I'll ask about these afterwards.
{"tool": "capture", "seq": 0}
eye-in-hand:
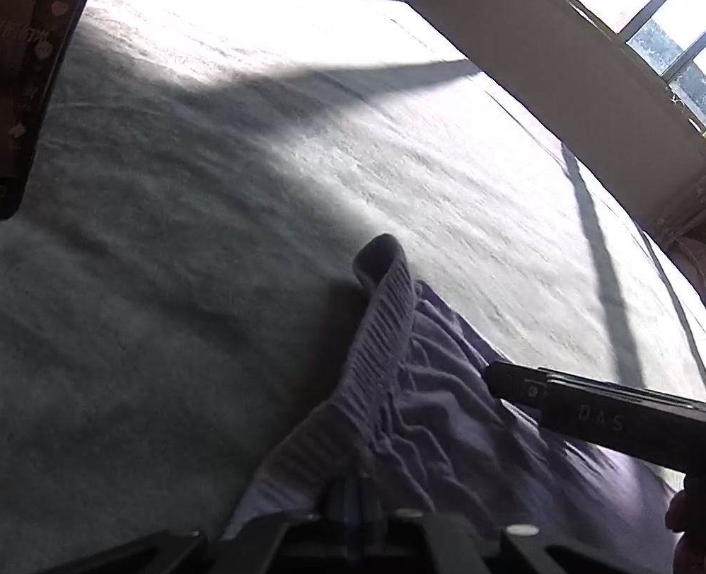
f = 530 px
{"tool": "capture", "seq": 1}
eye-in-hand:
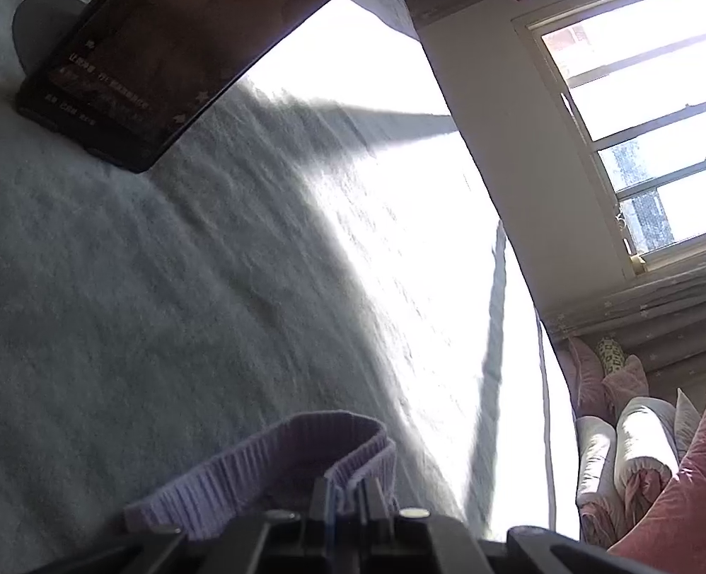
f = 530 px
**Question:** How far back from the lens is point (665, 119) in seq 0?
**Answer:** 210cm.

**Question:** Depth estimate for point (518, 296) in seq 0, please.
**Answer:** 36cm.

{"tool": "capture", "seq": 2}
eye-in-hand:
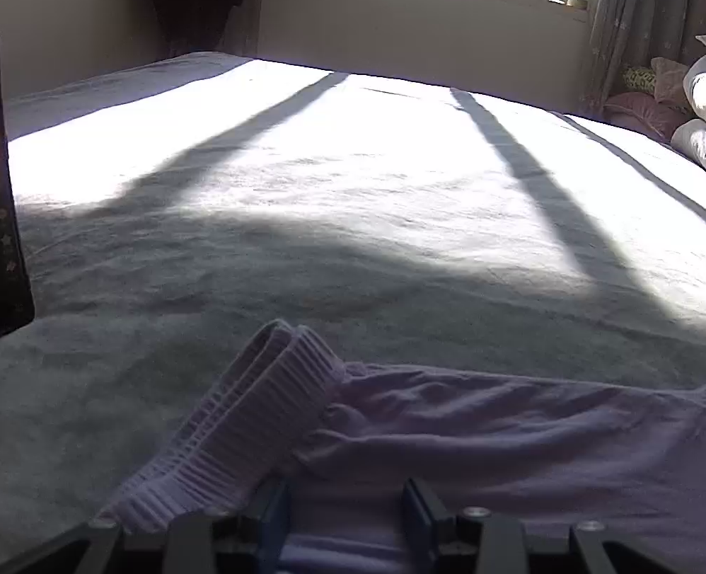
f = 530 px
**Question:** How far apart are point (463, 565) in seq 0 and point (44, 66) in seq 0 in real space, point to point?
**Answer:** 18cm.

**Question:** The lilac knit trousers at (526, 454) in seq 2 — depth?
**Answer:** 17cm.

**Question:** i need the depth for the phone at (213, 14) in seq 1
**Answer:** 19cm.

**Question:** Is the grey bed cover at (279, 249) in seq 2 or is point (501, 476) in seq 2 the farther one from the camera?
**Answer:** The grey bed cover at (279, 249) in seq 2.

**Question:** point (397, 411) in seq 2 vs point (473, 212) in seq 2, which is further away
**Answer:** Point (473, 212) in seq 2.

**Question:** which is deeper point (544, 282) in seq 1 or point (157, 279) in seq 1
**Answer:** Point (544, 282) in seq 1.

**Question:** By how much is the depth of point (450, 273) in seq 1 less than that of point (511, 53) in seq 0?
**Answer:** 159cm.

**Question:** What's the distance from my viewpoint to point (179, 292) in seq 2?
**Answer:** 26cm.

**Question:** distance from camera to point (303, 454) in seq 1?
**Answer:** 20cm.

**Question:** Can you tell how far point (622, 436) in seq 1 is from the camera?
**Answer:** 128cm.

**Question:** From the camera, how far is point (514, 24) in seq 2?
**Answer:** 227cm.

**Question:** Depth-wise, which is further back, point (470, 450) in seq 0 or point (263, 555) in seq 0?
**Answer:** Point (470, 450) in seq 0.

